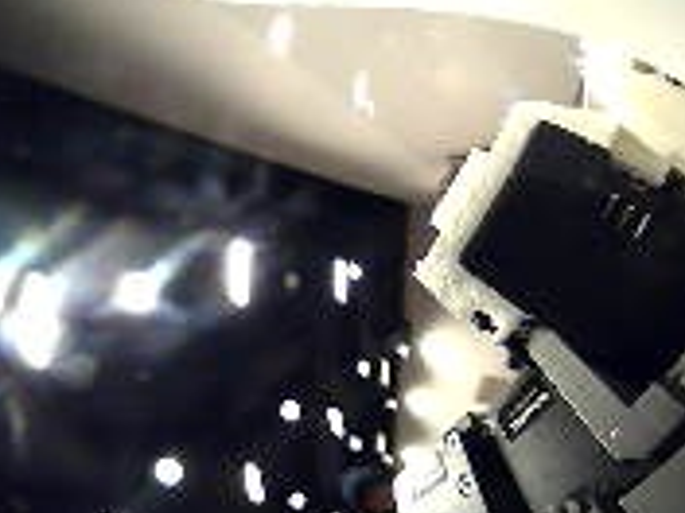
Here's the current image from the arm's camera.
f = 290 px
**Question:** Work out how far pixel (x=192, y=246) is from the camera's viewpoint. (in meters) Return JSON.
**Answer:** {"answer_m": 3.095}

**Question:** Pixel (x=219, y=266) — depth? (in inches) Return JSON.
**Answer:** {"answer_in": 132.4}

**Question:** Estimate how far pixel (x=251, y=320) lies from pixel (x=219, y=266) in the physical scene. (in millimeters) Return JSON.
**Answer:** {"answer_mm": 821}

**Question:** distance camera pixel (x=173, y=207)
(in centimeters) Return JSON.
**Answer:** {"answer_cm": 288.2}

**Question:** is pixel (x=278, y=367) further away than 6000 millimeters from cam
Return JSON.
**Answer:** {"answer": false}

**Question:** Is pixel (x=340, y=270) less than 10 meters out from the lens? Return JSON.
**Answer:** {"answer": true}

